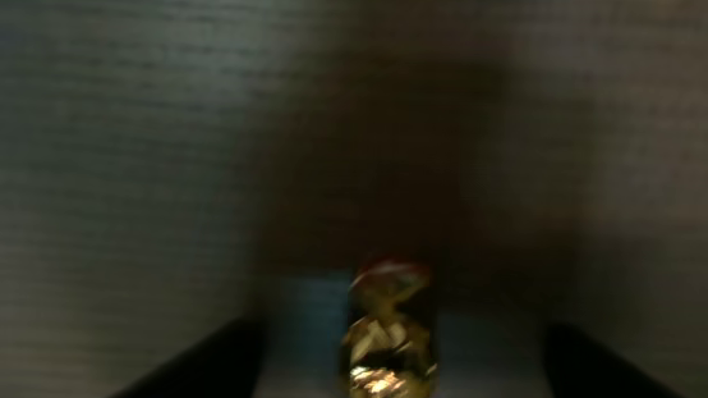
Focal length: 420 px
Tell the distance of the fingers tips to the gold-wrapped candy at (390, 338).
1.4 cm
